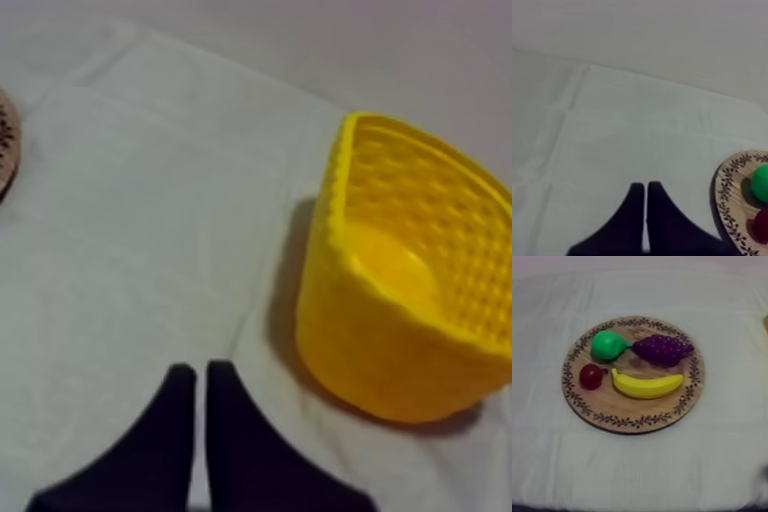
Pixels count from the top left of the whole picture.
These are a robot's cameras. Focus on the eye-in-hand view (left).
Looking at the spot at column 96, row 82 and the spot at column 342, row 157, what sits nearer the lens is the spot at column 342, row 157.
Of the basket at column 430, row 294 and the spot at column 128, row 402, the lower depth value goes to the spot at column 128, row 402.
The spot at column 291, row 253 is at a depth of 16.1 in.
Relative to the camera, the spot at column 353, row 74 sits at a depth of 24.2 in.
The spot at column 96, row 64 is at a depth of 19.8 in.
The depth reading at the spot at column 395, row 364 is 10.9 in.
